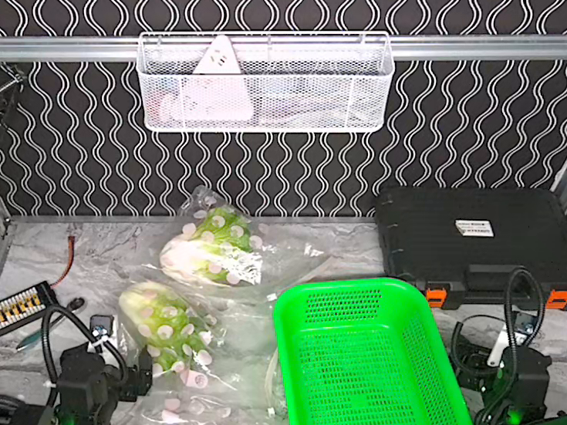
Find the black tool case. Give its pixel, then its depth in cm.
(466, 247), 110.1 cm
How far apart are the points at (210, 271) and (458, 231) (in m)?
0.486
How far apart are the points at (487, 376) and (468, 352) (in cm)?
4.7
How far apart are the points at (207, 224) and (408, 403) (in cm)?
48.5
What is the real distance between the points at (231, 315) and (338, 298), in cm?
20.1
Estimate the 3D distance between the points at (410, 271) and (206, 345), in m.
0.396
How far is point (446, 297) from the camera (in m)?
1.039
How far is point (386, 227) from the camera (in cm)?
113.7
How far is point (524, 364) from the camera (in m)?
0.754
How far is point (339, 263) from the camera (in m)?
1.161
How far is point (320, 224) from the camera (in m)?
1.247
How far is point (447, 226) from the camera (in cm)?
111.8
